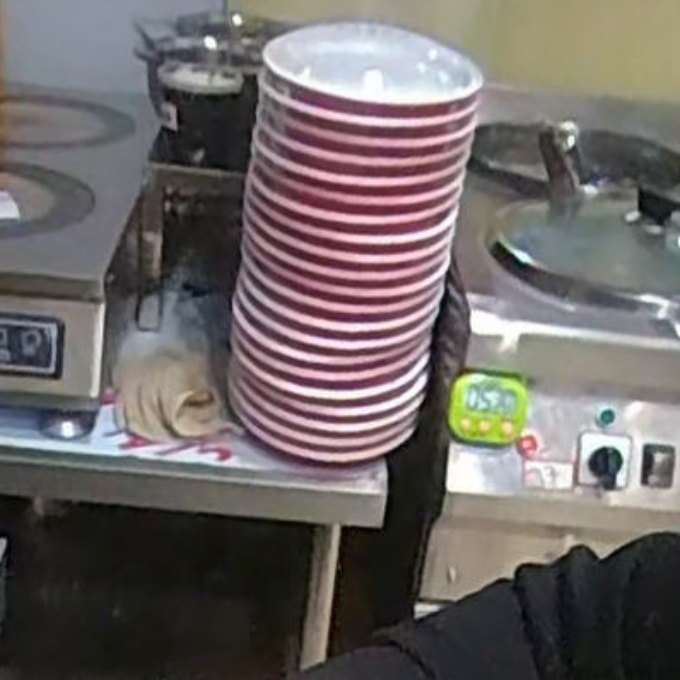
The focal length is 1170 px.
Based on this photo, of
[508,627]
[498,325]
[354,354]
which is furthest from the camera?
[354,354]

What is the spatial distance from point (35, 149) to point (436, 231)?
0.630 meters

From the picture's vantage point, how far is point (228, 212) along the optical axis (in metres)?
1.597

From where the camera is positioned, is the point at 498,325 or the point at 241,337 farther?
the point at 241,337

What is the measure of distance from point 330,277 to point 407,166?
0.411 feet

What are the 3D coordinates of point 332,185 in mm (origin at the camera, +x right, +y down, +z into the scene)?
(-7, -137, 1047)

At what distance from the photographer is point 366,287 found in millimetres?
1094

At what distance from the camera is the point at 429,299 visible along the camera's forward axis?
1.135m

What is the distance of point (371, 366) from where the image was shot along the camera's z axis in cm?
114.3

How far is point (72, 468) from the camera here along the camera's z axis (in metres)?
1.136

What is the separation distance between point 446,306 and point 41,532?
0.457 m

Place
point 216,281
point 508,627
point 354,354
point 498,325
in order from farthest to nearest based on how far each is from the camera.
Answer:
point 216,281
point 354,354
point 498,325
point 508,627

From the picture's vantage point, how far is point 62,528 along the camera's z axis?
1.139 metres

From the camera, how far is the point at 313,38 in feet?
3.719

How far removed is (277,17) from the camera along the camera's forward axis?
1.798 m

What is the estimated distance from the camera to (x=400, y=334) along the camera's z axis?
1136 mm

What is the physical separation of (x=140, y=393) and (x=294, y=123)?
32.6cm

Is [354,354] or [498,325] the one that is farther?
[354,354]

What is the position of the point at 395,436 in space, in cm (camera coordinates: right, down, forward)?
(5.6, 9.7, 117.0)

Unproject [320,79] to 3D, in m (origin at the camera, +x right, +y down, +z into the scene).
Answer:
(-0.018, -0.236, 1.076)

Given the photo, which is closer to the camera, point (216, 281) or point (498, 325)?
point (498, 325)

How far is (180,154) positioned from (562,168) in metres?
0.460

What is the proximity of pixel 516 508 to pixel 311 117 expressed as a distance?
1.309ft
